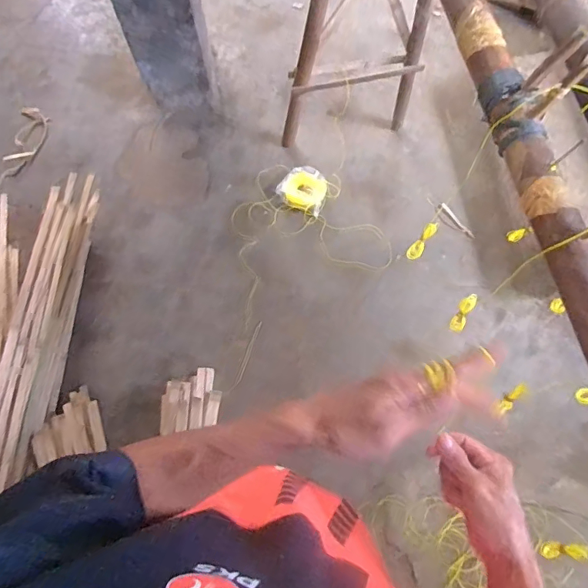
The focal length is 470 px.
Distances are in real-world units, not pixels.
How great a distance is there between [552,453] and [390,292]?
0.617 meters

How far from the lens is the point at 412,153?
1524 mm

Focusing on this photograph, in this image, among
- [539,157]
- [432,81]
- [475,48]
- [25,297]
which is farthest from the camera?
[432,81]

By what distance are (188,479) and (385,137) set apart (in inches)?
56.49

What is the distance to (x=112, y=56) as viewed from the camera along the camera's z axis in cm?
164.3

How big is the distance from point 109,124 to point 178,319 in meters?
0.723

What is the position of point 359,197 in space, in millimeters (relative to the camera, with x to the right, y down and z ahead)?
(207, -308, 1489)

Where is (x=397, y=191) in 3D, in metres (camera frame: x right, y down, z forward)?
(0.330, -0.328, 1.490)

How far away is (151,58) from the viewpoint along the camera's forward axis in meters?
1.417

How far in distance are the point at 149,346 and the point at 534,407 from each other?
42.69 inches

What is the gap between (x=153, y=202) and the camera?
1483 millimetres

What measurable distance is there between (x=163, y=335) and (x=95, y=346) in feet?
0.624

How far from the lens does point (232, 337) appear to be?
136.2cm

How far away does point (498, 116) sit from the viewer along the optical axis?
22.67 inches

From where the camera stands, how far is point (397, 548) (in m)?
1.186

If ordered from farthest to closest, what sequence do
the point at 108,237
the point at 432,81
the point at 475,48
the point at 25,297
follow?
the point at 432,81 → the point at 108,237 → the point at 25,297 → the point at 475,48

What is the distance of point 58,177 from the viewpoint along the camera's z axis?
1463mm

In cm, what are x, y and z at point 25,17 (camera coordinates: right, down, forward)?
(-98.0, -100.8, 170.2)

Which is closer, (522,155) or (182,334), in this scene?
(522,155)

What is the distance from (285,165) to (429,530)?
1137 mm

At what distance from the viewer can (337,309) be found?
135.6cm

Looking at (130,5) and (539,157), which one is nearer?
(539,157)
